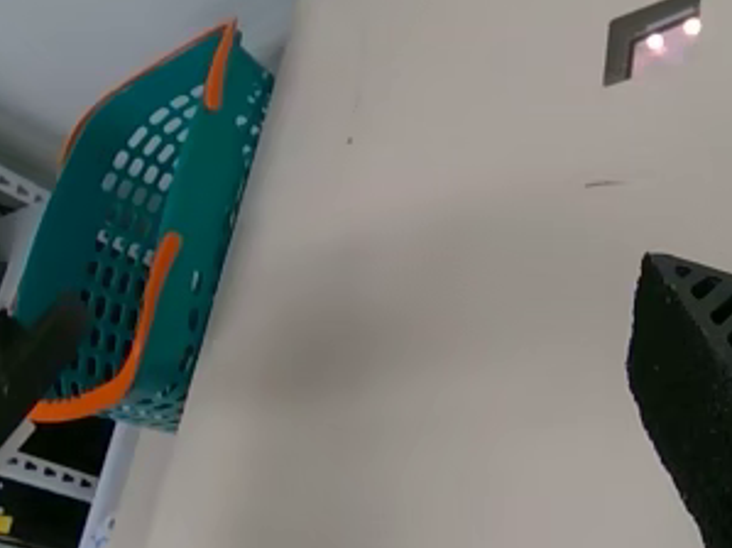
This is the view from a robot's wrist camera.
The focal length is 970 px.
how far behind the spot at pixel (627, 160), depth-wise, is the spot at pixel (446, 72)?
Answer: The depth gap between the spot at pixel (627, 160) and the farther spot at pixel (446, 72) is 157 mm.
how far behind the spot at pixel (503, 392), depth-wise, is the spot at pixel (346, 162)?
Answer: The depth gap between the spot at pixel (503, 392) and the farther spot at pixel (346, 162) is 208 mm.
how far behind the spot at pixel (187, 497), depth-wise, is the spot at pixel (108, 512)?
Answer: The depth gap between the spot at pixel (187, 497) and the farther spot at pixel (108, 512) is 556 mm.
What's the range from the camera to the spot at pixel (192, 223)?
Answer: The distance between the camera and the spot at pixel (192, 223) comes out to 799 mm.
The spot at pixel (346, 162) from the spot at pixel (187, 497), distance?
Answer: In the real scene, the spot at pixel (346, 162) and the spot at pixel (187, 497) are separated by 284 mm, point to point.
